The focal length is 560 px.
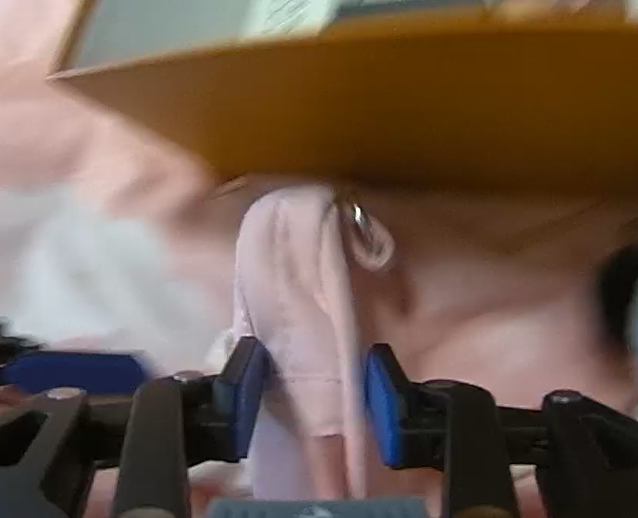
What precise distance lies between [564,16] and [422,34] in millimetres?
33

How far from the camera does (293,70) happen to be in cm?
15.5

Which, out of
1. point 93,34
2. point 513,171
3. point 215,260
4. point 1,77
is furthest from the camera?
point 1,77

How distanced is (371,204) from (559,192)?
3.05 inches

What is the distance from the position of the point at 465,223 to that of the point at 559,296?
0.160 ft

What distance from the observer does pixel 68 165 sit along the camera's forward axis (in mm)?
302

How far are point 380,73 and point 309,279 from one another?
57 millimetres

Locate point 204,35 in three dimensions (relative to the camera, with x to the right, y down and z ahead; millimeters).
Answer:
(-56, -109, 264)

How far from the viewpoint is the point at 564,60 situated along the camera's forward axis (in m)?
0.114

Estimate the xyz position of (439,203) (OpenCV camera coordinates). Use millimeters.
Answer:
(48, -22, 229)

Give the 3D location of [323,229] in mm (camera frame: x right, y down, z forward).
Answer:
(1, -8, 153)

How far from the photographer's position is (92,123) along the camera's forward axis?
0.993ft

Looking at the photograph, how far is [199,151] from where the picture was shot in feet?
0.842

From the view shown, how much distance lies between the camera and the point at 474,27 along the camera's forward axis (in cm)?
11.3

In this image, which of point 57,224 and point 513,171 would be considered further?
point 57,224

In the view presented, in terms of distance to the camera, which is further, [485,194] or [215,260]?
[215,260]

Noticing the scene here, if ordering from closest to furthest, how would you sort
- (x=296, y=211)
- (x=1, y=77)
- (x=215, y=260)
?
(x=296, y=211), (x=215, y=260), (x=1, y=77)

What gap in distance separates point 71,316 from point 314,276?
0.167m

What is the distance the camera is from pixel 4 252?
0.900ft

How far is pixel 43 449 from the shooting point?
0.070m

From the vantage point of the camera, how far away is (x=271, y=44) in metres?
0.143

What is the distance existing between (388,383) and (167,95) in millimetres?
139

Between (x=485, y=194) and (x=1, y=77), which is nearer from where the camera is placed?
(x=485, y=194)
